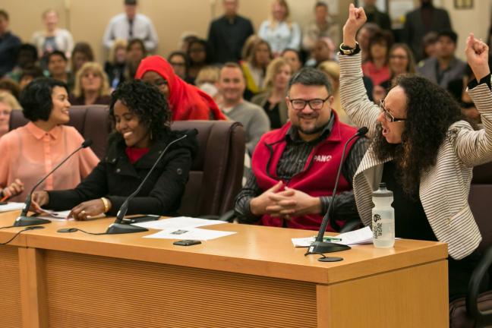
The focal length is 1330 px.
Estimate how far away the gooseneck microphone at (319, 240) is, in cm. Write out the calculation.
Edge pixels: (366, 127), (320, 254)
Real size across the line of sight: about 40.1 cm
Size in pixels = sqrt((366 - 320)^2 + (254 - 127)^2) = 135 px
Depth = focal length * real size / size in pixels = 1330 * 40.1 / 135 = 395.1 cm
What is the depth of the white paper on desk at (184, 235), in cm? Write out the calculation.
Edge pixels: (144, 237), (235, 232)
Real size across the line of sight: about 32.2 cm
Size in pixels = sqrt((235 - 144)^2 + (237 - 232)^2) = 91 px
Depth = focal length * real size / size in pixels = 1330 * 32.2 / 91 = 470.6 cm
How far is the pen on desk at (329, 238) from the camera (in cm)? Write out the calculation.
Edge pixels: (314, 238), (341, 239)
Real size across the line of sight: about 8.8 cm
Size in pixels = sqrt((341 - 314)^2 + (239 - 238)^2) = 27 px
Depth = focal length * real size / size in pixels = 1330 * 8.8 / 27 = 433.5 cm
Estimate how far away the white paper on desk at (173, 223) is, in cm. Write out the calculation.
Edge pixels: (133, 224), (220, 220)
Real size across the line of sight: about 33.4 cm
Size in pixels = sqrt((220 - 133)^2 + (224 - 220)^2) = 87 px
Depth = focal length * real size / size in pixels = 1330 * 33.4 / 87 = 510.6 cm
